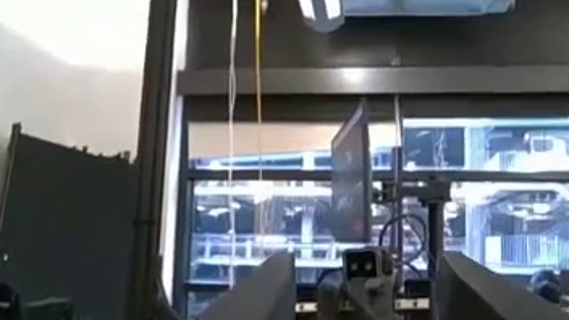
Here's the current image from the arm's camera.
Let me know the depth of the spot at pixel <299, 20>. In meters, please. 3.847 m
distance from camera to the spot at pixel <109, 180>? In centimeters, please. 369.7 cm
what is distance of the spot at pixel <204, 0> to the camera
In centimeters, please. 400.0 cm
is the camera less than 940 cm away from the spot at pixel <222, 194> Yep
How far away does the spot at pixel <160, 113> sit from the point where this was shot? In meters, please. 0.836 m
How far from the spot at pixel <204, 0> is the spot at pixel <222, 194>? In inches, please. 56.9 in
